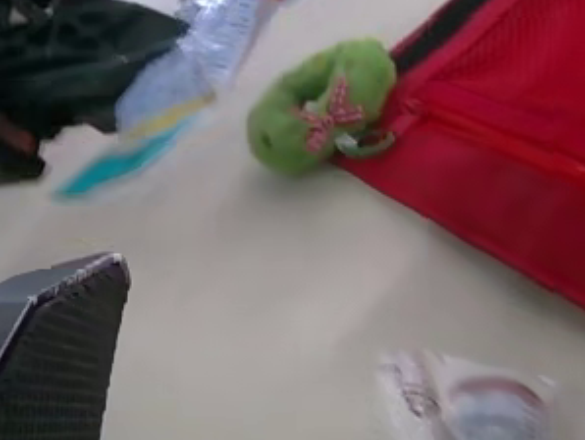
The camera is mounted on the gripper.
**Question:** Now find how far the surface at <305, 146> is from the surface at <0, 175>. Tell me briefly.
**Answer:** 136 millimeters or so.

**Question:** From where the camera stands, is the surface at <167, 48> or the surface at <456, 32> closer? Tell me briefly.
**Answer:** The closer one is the surface at <167, 48>.

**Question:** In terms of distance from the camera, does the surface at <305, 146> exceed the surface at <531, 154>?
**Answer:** yes

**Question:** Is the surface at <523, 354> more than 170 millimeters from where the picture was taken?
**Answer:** yes

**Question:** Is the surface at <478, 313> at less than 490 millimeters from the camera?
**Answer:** yes

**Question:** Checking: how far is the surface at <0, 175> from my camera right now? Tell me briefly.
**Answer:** About 274 millimeters from the camera.

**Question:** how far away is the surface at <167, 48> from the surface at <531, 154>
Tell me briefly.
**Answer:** It comes to 139 millimeters.

